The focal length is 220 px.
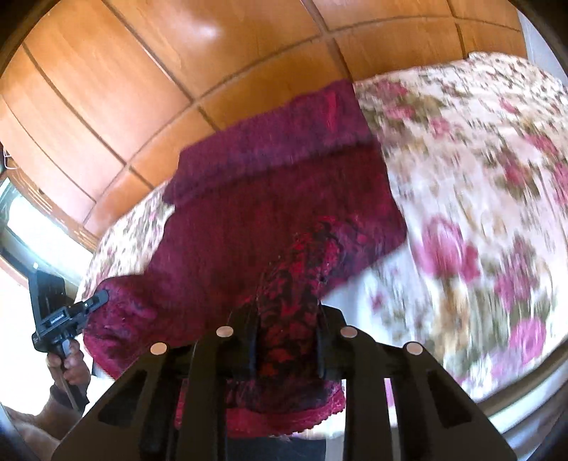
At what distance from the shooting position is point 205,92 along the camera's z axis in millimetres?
441

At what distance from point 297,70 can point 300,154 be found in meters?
0.307

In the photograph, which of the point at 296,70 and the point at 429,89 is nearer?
the point at 429,89

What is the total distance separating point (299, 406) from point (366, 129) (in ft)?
0.952

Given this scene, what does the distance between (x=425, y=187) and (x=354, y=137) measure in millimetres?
110

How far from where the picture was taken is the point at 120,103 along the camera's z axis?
1.363 feet

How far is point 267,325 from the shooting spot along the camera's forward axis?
0.296ft

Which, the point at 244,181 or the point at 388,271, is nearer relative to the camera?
the point at 388,271

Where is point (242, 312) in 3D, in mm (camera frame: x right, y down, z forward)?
(-18, 35, 95)

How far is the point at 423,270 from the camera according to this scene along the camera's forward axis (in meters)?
0.156

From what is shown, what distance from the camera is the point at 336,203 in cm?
21.5

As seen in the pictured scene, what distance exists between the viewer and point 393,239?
0.558ft

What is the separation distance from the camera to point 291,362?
0.078m

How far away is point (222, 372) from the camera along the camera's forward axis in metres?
0.061

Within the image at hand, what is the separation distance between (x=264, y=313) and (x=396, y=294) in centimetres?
11.9

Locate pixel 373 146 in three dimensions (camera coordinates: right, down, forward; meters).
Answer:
(0.110, -0.109, 0.236)

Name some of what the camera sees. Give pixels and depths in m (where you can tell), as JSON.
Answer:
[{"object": "bedspread", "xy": [479, 213]}, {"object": "garment", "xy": [270, 199], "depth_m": 0.273}, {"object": "bright window", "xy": [21, 227]}]

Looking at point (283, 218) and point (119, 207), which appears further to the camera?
point (119, 207)
